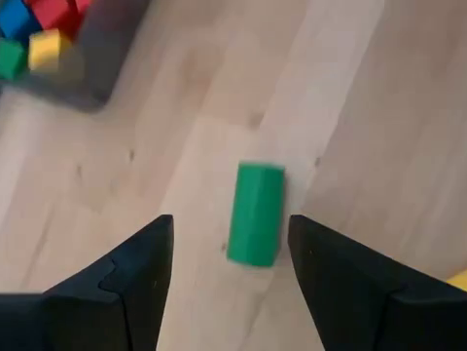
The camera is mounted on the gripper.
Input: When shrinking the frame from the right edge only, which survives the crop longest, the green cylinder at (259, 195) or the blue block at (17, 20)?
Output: The blue block
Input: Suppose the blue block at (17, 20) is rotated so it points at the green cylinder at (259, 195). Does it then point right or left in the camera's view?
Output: Right
